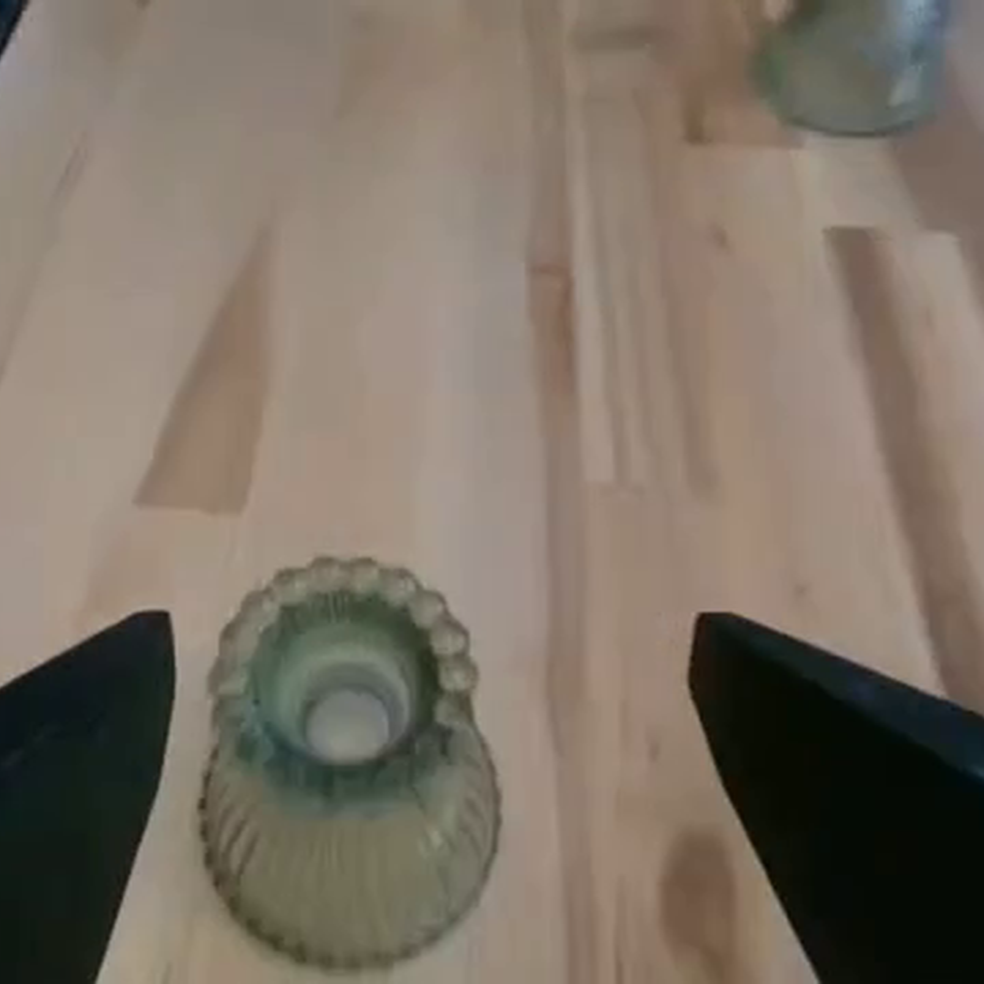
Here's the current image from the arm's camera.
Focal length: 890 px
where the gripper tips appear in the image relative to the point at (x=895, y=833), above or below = above
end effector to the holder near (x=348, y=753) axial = 1 cm
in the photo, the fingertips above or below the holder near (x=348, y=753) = above
